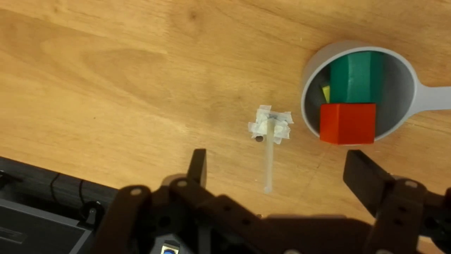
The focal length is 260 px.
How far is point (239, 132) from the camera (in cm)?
30.9
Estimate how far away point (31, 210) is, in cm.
141.3
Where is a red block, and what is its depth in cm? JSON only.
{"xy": [348, 123], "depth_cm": 19.8}
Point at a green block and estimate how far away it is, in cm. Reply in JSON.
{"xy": [356, 77], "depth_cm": 19.2}
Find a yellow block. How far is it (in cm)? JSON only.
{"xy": [326, 93], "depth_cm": 23.5}
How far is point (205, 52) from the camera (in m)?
0.266
